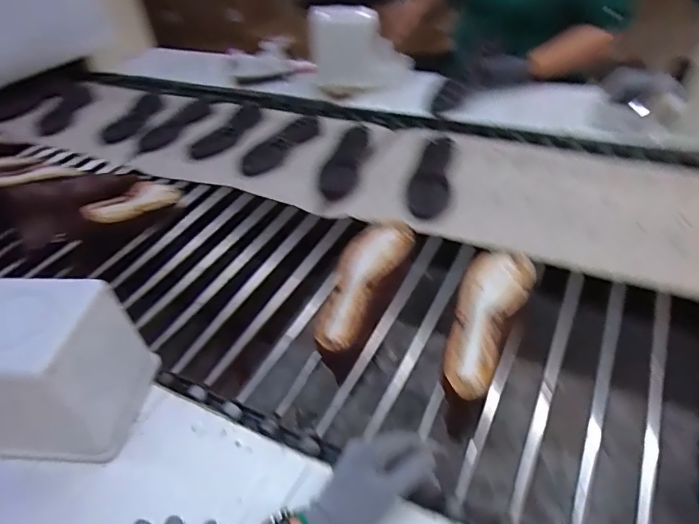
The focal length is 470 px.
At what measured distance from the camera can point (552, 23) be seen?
117.4 cm

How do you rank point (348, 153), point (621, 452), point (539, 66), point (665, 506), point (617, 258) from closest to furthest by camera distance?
point (665, 506)
point (621, 452)
point (617, 258)
point (348, 153)
point (539, 66)

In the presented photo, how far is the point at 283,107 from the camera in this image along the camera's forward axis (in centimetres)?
125.1

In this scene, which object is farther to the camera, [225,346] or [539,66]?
[539,66]

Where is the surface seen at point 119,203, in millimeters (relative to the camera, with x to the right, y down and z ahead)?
(-402, -103, 819)

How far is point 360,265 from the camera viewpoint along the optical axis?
0.684 metres

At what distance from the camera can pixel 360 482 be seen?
0.438 metres

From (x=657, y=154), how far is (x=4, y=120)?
5.363ft

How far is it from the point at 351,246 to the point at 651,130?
27.52 inches

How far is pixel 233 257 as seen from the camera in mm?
829

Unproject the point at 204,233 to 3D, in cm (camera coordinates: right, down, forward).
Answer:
(-27.2, -5.3, 87.5)

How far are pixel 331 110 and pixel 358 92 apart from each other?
0.095 m

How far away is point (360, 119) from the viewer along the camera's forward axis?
1150 millimetres

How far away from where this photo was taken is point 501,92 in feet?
3.722

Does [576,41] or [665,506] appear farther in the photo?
[576,41]

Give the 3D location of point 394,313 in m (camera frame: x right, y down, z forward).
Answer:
(0.068, 0.077, 0.701)

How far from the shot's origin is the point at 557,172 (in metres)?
0.910

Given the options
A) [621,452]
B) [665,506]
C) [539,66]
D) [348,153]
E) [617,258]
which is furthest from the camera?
[539,66]

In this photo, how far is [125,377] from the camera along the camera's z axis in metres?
0.520

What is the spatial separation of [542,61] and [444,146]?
372 mm

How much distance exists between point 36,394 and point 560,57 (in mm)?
1233

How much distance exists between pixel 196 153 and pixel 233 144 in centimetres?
9.0

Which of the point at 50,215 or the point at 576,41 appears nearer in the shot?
the point at 50,215
